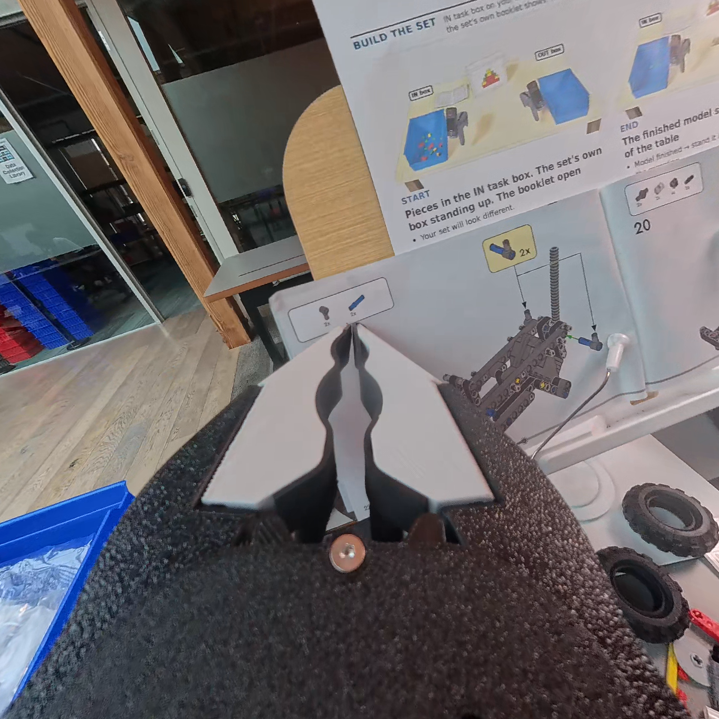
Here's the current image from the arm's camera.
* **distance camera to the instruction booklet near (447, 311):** 166 millimetres
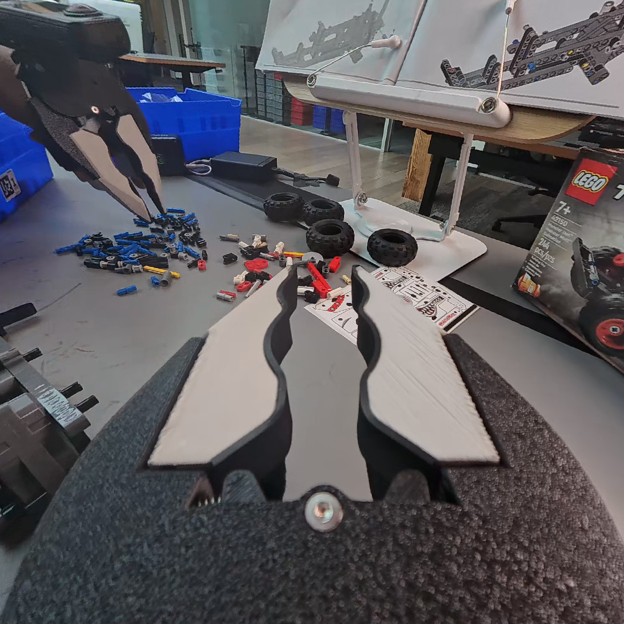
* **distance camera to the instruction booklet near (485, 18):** 259 millimetres
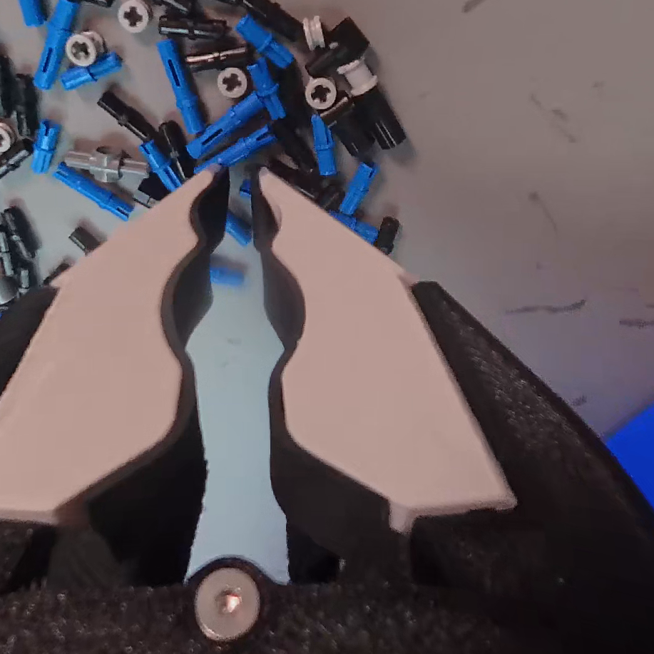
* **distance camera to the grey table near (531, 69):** 138 millimetres
